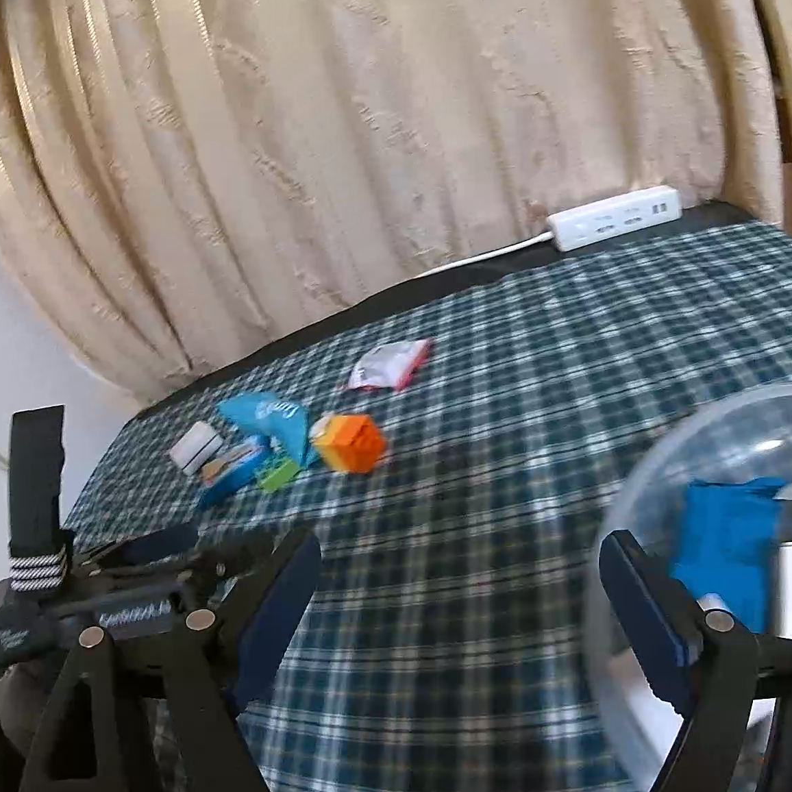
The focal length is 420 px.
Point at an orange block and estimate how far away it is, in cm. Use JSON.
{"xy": [348, 440], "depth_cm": 29.6}
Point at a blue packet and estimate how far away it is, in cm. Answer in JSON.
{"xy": [257, 413], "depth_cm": 32.9}
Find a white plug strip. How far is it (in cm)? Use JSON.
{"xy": [629, 212], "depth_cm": 46.4}
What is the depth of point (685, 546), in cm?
15.8
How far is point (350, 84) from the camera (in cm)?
36.4
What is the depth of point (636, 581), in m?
0.084
